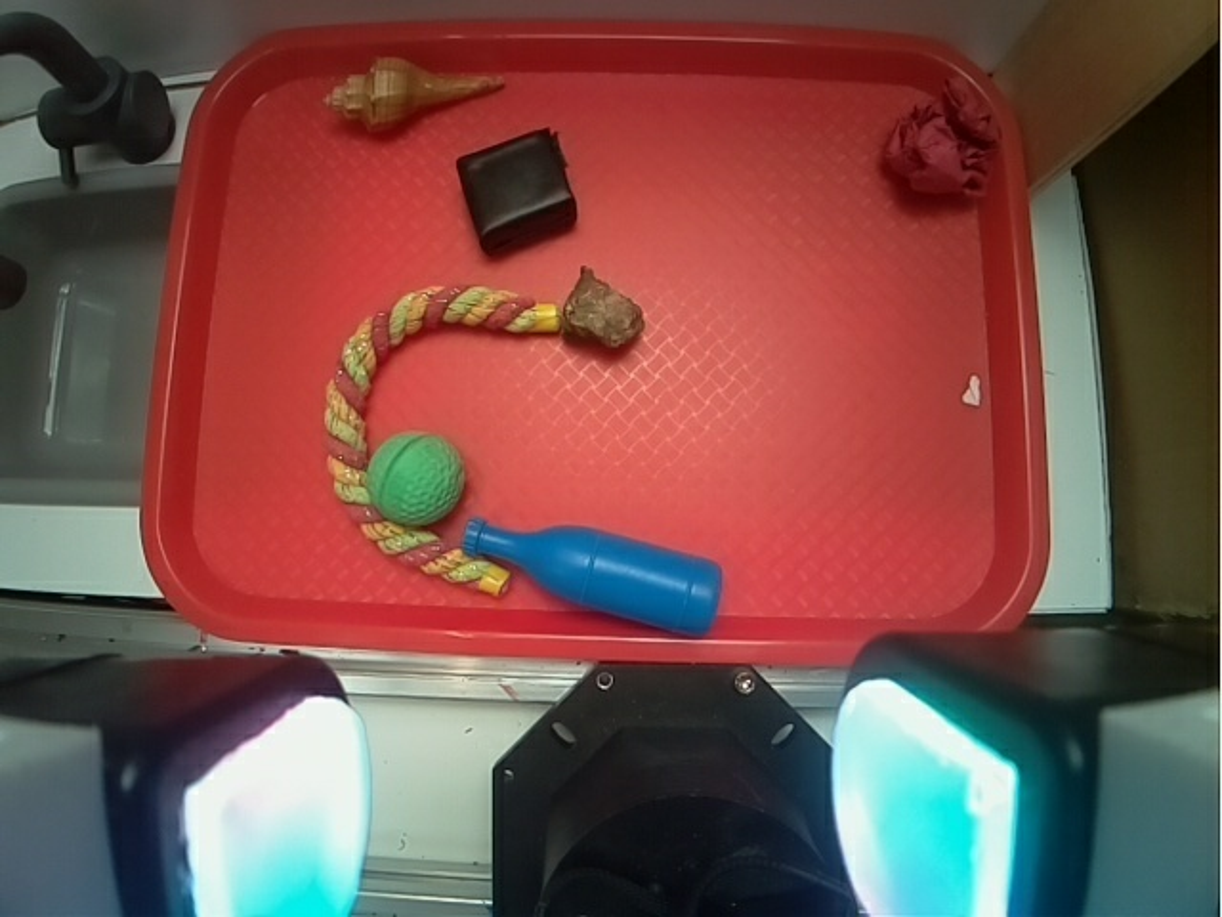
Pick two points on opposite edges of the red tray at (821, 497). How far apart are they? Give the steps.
Real span ≈ 41.4 cm
Opposite edges: (162, 333), (1040, 350)
Span in the image = √((1040 − 162)² + (350 − 333)²) = 878 px
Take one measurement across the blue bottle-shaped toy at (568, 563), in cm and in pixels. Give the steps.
Real span ≈ 11.3 cm
Opposite edges: (464, 536), (718, 603)
Span in the image = √((718 − 464)² + (603 − 536)²) = 263 px
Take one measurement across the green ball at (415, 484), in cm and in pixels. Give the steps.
Real span ≈ 4.0 cm
Opposite edges: (415, 434), (415, 526)
Span in the image = 526 − 434 = 92 px
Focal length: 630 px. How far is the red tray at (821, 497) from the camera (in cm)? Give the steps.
Distance from the camera = focal length × real span / span in the image = 630 × 41.4 / 878 = 29.7 cm
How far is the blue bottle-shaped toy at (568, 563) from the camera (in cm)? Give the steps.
Distance from the camera = focal length × real span / span in the image = 630 × 11.3 / 263 = 27.1 cm
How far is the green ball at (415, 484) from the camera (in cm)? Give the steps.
Distance from the camera = focal length × real span / span in the image = 630 × 4.0 / 92 = 27.4 cm
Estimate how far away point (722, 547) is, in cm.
28.7
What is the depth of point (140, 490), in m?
0.31
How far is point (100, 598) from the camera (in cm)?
30.4
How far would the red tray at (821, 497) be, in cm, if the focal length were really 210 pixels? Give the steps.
Distance from the camera = focal length × real span / span in the image = 210 × 41.4 / 878 = 9.9 cm
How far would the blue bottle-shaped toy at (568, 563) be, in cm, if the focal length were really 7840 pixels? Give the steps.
Distance from the camera = focal length × real span / span in the image = 7840 × 11.3 / 263 = 336.9 cm
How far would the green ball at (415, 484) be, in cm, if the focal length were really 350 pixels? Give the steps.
Distance from the camera = focal length × real span / span in the image = 350 × 4.0 / 92 = 15.2 cm
